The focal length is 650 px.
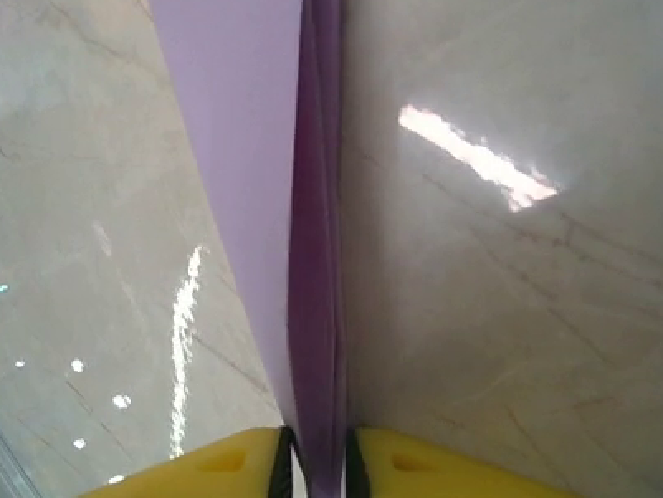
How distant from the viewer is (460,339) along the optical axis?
0.075 metres

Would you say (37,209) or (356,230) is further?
(37,209)

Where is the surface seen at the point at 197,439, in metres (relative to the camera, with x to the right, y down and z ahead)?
(-0.027, 0.039, 0.134)

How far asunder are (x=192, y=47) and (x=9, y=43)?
6.5cm

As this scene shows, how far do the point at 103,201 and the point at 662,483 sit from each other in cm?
10.2

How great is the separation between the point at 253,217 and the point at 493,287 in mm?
37

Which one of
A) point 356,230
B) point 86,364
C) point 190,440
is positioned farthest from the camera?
point 86,364

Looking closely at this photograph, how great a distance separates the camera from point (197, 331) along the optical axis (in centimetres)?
11.7

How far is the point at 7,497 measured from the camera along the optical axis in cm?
30.6

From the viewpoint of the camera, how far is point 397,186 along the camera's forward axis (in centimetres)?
7.2

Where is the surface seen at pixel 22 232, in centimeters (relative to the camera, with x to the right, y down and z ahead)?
(-7.9, -0.4, 16.4)

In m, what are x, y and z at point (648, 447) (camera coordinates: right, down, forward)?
(0.030, 0.019, 0.063)

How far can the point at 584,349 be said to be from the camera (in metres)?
0.064

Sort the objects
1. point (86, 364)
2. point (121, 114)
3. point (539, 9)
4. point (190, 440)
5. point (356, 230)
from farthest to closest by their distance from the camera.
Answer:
1. point (86, 364)
2. point (190, 440)
3. point (121, 114)
4. point (356, 230)
5. point (539, 9)

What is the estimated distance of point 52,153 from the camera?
0.437 feet

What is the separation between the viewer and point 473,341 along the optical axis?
7.3cm

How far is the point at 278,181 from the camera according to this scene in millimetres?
84

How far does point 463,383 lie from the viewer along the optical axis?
0.077 meters

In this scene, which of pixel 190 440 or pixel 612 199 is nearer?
pixel 612 199

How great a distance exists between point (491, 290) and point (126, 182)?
0.239 feet

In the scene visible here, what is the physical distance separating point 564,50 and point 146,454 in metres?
0.138

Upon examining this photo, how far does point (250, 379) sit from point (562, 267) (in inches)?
2.48
